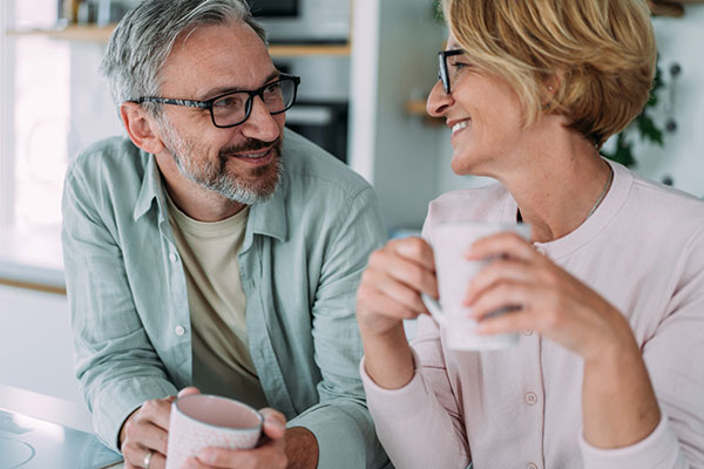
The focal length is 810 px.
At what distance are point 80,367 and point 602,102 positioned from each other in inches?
38.3

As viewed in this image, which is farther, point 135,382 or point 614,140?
point 614,140

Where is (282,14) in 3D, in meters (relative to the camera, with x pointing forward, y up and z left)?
(3.32, 0.90, 0.28)

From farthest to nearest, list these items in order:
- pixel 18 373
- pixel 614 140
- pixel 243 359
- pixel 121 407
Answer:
1. pixel 614 140
2. pixel 18 373
3. pixel 243 359
4. pixel 121 407

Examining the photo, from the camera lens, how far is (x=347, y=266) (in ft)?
4.58

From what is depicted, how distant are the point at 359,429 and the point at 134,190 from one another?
65 cm

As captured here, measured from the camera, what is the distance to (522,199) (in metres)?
1.13

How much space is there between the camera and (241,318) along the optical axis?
1491 millimetres

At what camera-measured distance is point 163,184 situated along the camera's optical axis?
5.09 ft

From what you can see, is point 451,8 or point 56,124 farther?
point 56,124

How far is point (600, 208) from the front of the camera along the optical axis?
3.56 ft

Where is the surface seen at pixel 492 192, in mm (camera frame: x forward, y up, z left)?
(1255, 64, -216)

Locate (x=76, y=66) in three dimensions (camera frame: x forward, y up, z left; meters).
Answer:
(4.24, 0.88, 1.43)

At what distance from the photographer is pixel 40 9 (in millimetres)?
4238

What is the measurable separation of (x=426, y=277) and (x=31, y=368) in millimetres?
1330

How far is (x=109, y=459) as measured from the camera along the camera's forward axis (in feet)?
3.72

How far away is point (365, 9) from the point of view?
294 cm

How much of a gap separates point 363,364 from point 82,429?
0.49 m

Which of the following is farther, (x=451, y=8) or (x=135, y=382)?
(x=135, y=382)

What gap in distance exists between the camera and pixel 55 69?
14.0 ft

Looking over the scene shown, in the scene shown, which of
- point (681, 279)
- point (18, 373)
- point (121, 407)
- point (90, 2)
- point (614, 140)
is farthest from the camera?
point (90, 2)

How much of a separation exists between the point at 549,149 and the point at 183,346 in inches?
29.2

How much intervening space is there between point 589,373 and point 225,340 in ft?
2.86
